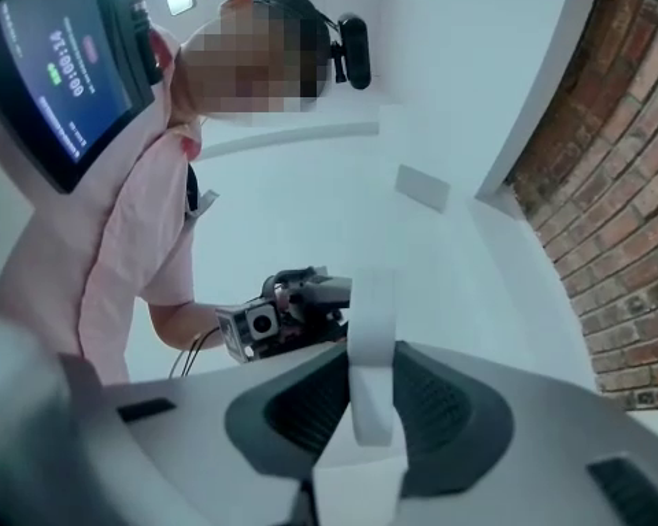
deeper of the surface at (x=325, y=215) and the case at (x=372, y=365):
the surface at (x=325, y=215)
viewer distance to the surface at (x=472, y=282):
58.0 cm
camera distance difference the surface at (x=283, y=223) vs the surface at (x=539, y=252):
38.2 cm
estimated 3D distance, the surface at (x=472, y=282) to the surface at (x=325, y=215):
59.0 cm
nearer to lens (the surface at (x=532, y=85) / the surface at (x=409, y=89)):
the surface at (x=532, y=85)
camera range to the surface at (x=287, y=381):
7.4 cm
